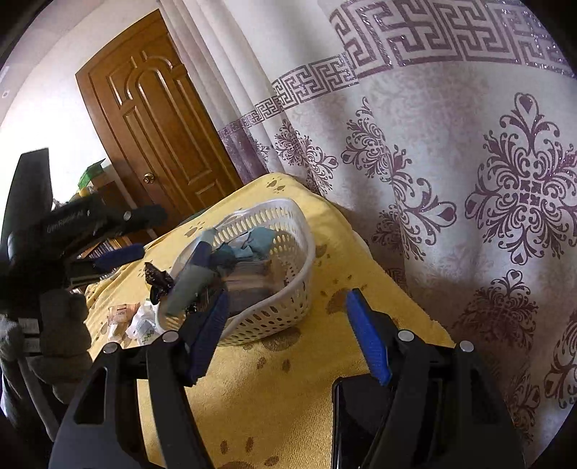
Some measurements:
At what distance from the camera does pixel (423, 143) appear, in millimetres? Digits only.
102
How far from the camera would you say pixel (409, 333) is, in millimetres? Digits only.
73
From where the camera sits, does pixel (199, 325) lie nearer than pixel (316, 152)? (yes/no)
yes
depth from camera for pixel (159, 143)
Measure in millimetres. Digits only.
1178
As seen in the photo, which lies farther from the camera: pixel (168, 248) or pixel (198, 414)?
pixel (168, 248)
